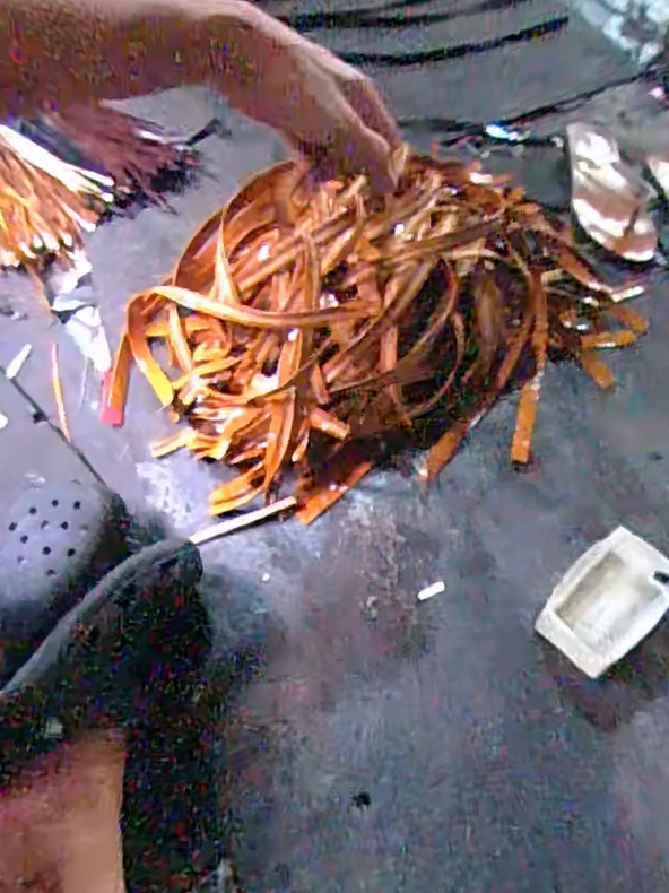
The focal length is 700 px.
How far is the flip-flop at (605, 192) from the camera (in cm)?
87.8
